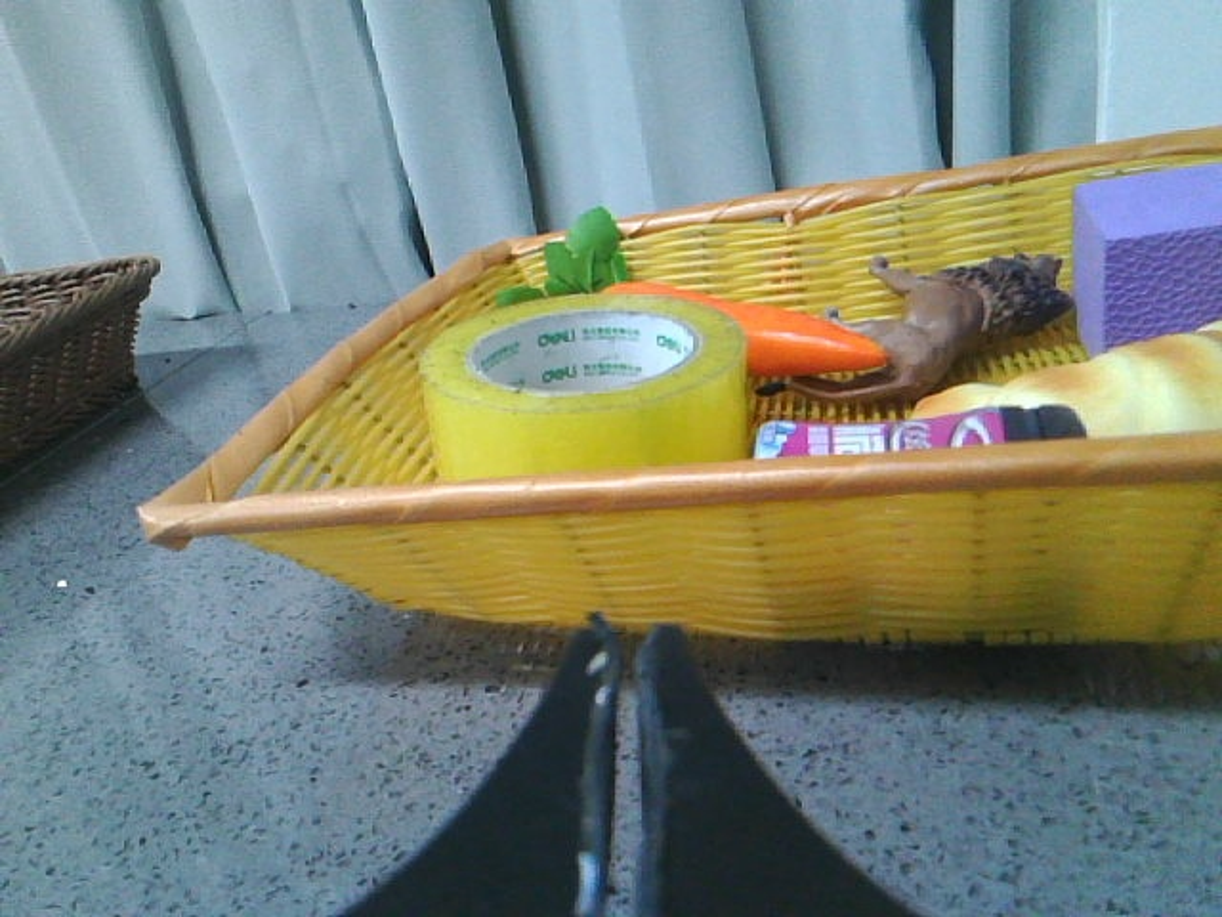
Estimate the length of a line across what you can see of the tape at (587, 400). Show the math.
Actual size ~ 10.4 cm
Edge pixels: (424, 395), (746, 371)
Size in pixels = sqrt((746 - 424)**2 + (395 - 371)**2) = 323 px
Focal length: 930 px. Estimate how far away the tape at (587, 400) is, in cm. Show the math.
Depth = focal length * actual size / size in pixels = 930 * 10.4 / 323 = 29.9 cm
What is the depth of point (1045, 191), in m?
0.403
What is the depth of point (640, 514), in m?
0.204
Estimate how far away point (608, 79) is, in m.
0.596
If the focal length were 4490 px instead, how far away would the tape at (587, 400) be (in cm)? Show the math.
Depth = focal length * actual size / size in pixels = 4490 * 10.4 / 323 = 144.6 cm
